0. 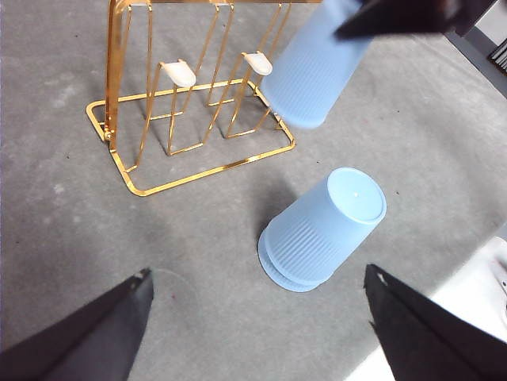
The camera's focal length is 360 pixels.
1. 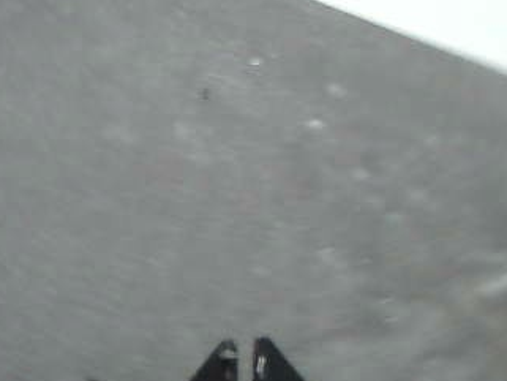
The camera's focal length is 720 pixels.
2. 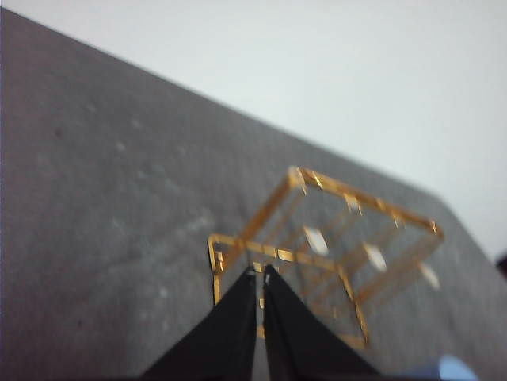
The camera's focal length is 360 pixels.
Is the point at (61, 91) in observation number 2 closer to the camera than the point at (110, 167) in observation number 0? Nope
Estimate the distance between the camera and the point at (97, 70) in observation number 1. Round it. About 44 centimeters
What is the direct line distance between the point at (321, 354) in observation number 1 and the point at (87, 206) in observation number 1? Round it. About 13 centimeters
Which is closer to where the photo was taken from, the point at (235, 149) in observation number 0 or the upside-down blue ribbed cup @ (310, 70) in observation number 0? The upside-down blue ribbed cup @ (310, 70) in observation number 0
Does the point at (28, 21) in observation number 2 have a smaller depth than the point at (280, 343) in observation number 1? Nope
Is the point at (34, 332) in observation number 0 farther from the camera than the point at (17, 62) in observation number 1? Nope
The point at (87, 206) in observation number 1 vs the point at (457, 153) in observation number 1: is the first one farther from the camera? Nope
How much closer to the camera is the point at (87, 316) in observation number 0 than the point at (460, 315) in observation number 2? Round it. 60 centimeters
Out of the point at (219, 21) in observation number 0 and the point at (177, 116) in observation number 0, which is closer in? The point at (177, 116) in observation number 0
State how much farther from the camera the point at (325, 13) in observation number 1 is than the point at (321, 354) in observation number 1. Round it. About 37 centimeters
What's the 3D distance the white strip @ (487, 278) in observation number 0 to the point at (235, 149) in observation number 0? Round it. About 39 centimeters
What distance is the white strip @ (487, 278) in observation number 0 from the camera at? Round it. About 49 centimeters
